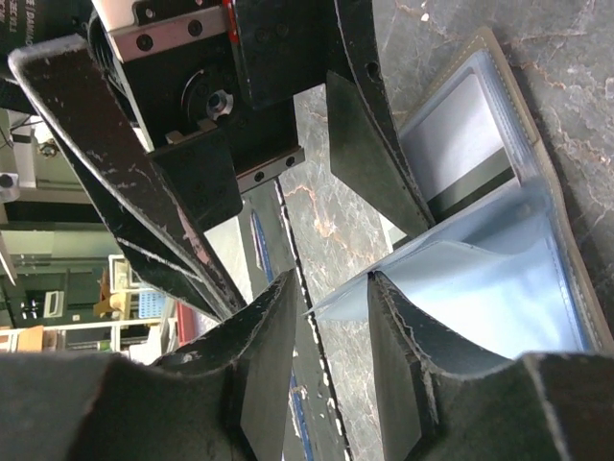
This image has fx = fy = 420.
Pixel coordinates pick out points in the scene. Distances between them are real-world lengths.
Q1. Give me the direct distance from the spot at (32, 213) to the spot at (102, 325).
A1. Looks like 7.8 feet.

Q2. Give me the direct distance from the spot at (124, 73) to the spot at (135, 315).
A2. Looks like 14.2 feet.

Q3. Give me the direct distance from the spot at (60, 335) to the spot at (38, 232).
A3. Looks like 7.6 feet.

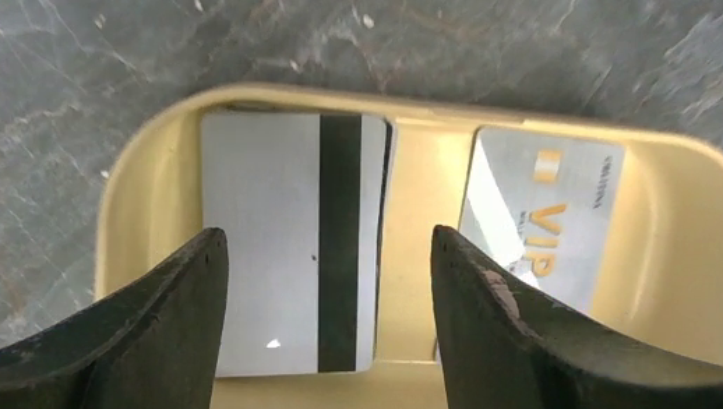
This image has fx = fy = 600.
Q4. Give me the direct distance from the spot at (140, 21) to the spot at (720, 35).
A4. Looks like 0.6 feet.

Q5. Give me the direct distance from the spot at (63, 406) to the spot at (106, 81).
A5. Looks like 0.5 feet.

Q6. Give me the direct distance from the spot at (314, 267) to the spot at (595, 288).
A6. Looks like 0.3 feet.

